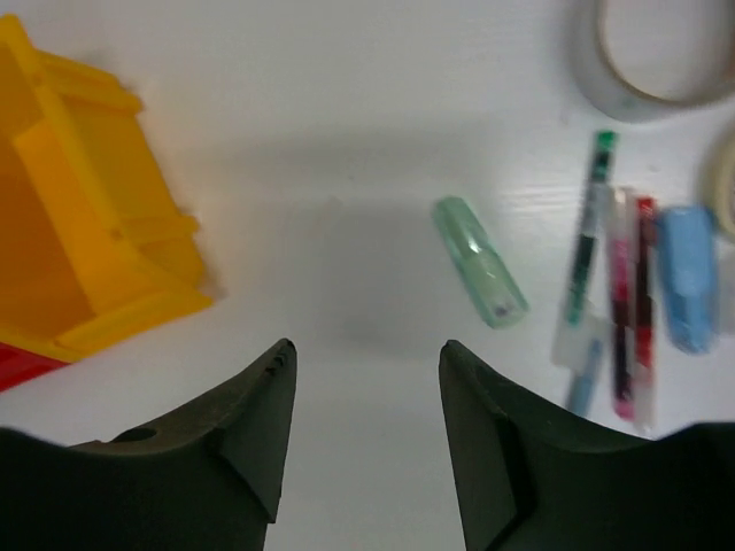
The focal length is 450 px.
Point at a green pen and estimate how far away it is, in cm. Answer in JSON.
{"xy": [588, 235], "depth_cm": 26.0}
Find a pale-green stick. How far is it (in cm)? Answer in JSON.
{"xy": [480, 262], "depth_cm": 26.8}
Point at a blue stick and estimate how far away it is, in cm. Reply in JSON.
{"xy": [687, 276], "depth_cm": 24.6}
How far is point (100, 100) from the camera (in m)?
0.263
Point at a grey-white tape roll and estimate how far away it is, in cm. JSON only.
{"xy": [643, 57], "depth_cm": 24.0}
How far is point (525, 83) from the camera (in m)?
0.255
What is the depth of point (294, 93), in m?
0.281
